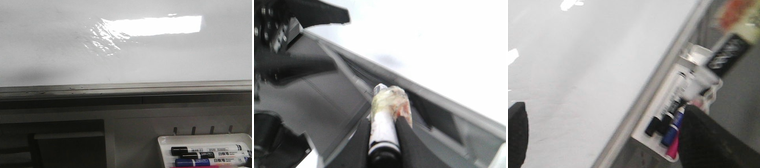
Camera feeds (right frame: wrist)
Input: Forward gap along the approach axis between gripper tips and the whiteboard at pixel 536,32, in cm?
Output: 17.4 centimeters
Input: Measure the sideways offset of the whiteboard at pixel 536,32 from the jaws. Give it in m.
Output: 0.066 meters left
